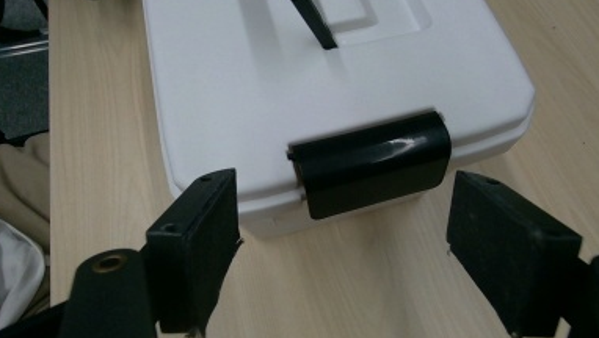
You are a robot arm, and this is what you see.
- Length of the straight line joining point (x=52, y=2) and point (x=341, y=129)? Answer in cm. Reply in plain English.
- It's about 40.5 cm.
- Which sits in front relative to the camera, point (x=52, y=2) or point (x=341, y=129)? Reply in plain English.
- Point (x=341, y=129) is nearer.
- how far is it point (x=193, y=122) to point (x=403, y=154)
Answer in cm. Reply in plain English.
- Somewhere around 9.5 cm.
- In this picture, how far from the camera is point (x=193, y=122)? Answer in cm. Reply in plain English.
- Roughly 15.7 cm from the viewpoint.
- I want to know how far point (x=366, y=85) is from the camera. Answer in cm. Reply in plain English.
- It's about 16.0 cm away.
